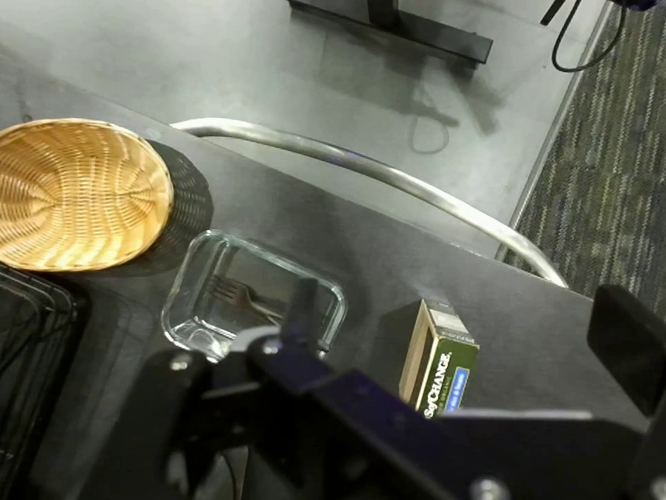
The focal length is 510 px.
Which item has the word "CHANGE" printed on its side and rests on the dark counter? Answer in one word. Box
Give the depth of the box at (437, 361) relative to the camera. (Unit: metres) 0.392 metres
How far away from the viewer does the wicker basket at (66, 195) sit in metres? 0.613 metres
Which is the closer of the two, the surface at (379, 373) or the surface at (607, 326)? the surface at (607, 326)
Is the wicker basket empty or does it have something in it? Empty
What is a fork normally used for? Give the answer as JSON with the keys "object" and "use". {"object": "fork", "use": "picking up and eating food"}
